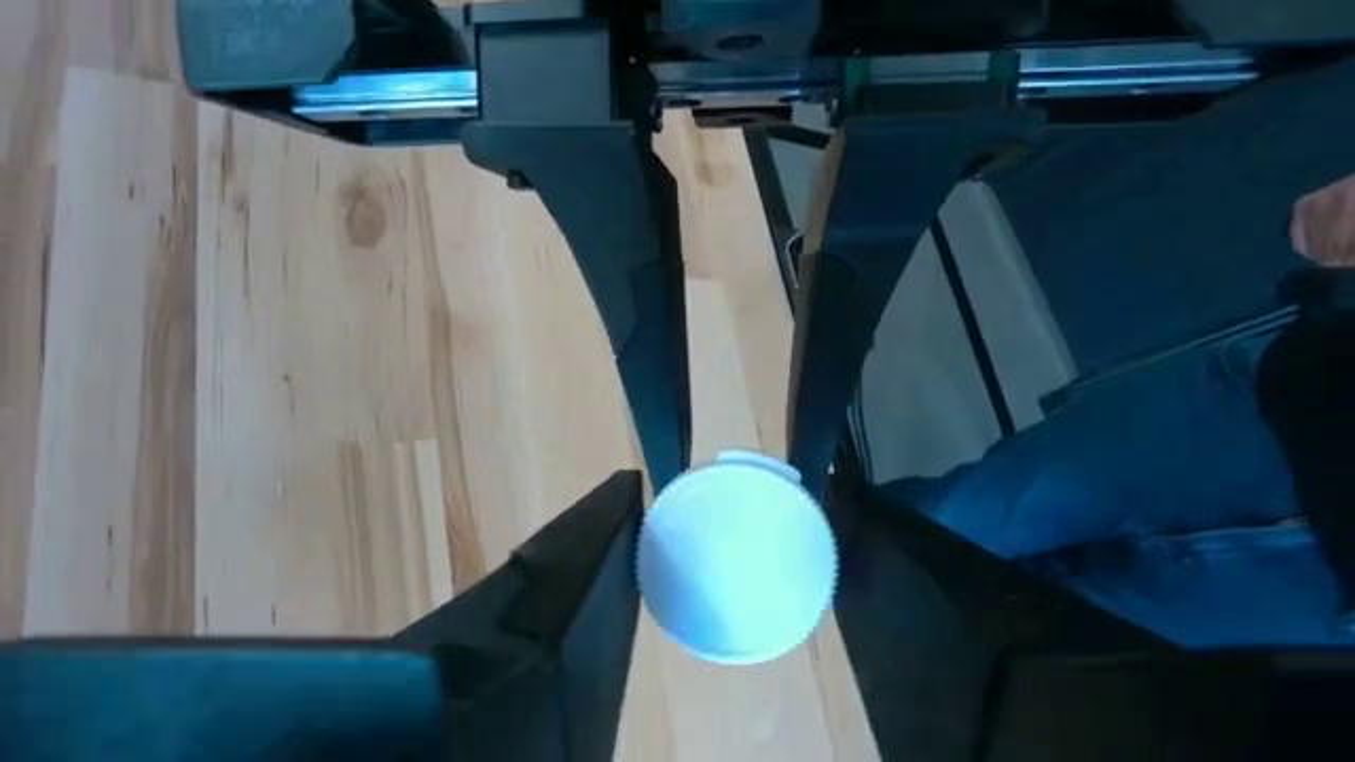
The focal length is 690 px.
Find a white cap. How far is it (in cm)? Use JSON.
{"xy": [735, 561], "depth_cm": 8.8}
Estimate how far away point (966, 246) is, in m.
2.185
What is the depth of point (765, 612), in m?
0.088
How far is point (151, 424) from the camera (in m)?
0.252
